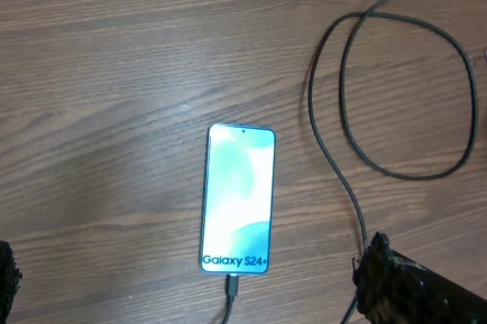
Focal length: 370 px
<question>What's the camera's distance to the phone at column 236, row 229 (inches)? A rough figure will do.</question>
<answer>Close to 15in.</answer>
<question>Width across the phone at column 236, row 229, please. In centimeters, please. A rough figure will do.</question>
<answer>7cm</answer>
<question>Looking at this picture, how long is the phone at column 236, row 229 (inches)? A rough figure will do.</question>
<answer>around 6in</answer>
